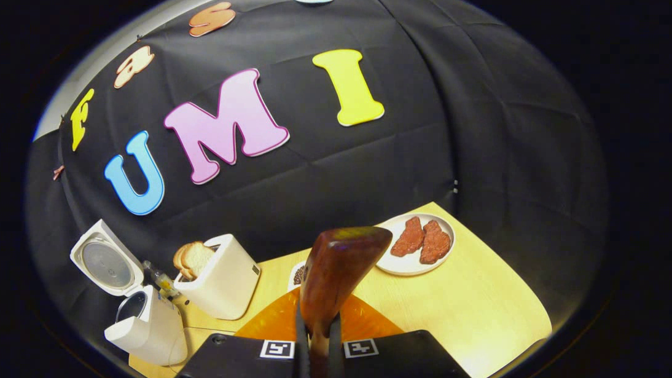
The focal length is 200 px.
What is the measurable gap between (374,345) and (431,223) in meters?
0.44

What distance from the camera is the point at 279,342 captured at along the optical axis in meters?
0.06

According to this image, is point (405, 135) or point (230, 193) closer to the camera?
point (230, 193)

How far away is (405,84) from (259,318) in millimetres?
758

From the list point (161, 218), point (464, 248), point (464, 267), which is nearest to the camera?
point (464, 267)

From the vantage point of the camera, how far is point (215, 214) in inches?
22.55

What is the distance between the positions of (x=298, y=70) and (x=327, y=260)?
62.5cm

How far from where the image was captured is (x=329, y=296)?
2.93 inches

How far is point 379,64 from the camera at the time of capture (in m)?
0.53

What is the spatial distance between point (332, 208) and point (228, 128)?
0.45m

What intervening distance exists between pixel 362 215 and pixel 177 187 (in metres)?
0.67

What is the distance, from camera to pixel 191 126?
0.47m

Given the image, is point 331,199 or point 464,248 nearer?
point 464,248

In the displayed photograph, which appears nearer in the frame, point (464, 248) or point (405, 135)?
point (464, 248)

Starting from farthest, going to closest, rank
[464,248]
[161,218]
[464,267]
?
[161,218]
[464,248]
[464,267]

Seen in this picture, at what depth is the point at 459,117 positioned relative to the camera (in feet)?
1.90

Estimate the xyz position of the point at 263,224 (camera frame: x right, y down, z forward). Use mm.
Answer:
(-242, 135, 619)

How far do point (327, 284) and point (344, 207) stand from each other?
23.14 inches

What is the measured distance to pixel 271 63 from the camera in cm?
46.7

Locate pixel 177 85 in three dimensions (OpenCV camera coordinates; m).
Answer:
(-0.518, -0.420, 0.403)

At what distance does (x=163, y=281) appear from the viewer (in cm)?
40.0

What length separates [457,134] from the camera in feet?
2.04

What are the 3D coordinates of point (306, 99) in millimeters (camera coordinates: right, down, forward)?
(-82, -306, 528)
